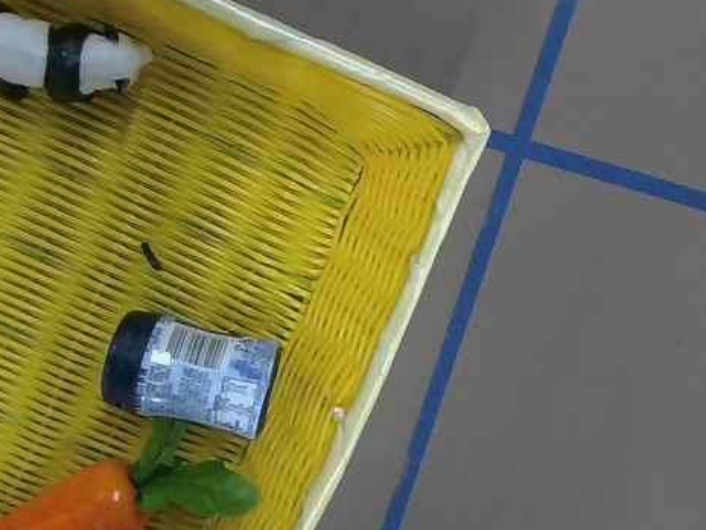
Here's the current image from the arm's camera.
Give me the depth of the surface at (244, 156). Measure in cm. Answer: about 35.5 cm
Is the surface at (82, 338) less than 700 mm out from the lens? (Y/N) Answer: Y
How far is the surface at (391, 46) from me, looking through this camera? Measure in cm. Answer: about 36.2 cm
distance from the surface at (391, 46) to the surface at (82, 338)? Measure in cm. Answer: about 22.2 cm
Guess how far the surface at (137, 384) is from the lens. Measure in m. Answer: about 0.322 m
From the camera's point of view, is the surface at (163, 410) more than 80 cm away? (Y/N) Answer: N
